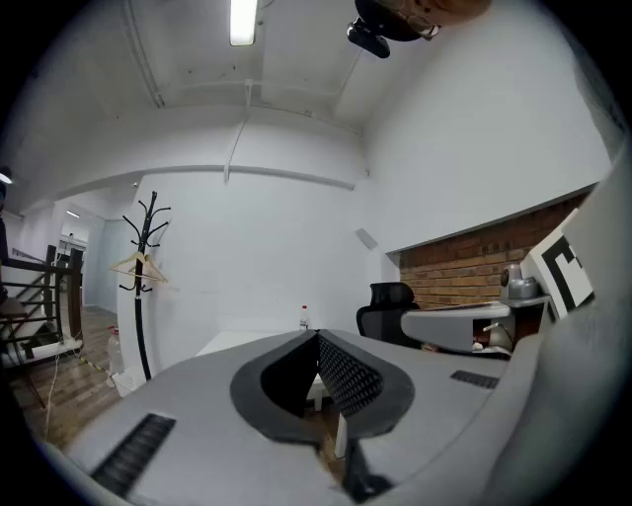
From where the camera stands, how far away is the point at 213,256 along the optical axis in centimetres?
106.2

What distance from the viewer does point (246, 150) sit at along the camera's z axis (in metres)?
1.245

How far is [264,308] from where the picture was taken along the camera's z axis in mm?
1084

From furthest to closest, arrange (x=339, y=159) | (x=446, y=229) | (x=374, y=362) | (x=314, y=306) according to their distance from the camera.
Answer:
(x=339, y=159) > (x=314, y=306) > (x=446, y=229) > (x=374, y=362)

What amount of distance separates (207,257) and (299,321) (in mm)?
908

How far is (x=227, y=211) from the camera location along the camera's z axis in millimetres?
1156

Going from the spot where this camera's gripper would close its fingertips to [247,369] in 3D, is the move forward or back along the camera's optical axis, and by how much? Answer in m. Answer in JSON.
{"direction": "back", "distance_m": 0.059}

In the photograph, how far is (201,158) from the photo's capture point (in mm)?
1111

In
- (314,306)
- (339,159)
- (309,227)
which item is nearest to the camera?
(314,306)

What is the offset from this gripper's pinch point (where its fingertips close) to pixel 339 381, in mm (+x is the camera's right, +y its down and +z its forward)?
(5, 23, -39)

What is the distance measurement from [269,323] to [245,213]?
0.930 metres

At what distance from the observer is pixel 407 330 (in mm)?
129

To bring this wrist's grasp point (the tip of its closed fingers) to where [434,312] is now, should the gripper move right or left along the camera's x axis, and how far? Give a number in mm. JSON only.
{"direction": "right", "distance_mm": 95}

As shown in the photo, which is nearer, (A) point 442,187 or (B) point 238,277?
(A) point 442,187

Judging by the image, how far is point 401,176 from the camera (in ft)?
3.607

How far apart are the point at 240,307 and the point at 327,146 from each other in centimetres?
184.4

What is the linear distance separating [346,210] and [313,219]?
1.188 feet

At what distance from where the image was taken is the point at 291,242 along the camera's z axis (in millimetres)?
1246

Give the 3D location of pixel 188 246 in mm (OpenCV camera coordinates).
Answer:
(-1072, -43, 1017)

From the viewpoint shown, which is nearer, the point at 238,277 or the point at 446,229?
the point at 446,229

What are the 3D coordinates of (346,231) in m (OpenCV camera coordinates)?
(0.281, -0.192, 1.400)

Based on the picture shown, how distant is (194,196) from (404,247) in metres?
1.879

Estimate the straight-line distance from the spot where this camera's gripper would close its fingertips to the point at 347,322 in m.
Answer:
1.270

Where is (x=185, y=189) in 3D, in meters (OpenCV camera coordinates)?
(-1.251, -0.596, 1.082)

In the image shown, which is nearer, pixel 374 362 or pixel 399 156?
pixel 374 362

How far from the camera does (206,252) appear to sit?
1052mm

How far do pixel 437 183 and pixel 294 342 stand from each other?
1.204 m
